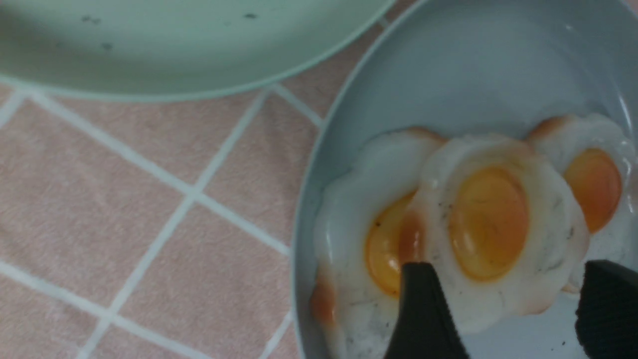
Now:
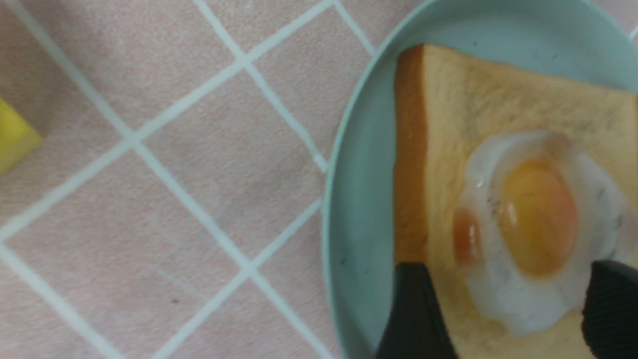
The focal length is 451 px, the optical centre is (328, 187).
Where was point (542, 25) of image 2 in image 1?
out of view
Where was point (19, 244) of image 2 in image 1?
out of view
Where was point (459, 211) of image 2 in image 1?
moved
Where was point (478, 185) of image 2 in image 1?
moved
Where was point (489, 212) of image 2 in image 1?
moved
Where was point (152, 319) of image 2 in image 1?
out of view
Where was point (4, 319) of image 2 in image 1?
out of view
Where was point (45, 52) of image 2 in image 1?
out of view
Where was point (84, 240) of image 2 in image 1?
out of view
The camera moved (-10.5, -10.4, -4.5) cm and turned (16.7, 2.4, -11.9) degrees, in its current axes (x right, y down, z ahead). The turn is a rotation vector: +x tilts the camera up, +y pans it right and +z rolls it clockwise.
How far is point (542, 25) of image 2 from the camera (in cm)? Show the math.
Match in image 1: out of view, so can't triangulate
Depth ≈ 18.3 cm
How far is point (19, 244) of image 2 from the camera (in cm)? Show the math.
Match in image 1: out of view, so can't triangulate
Depth ≈ 10.8 cm
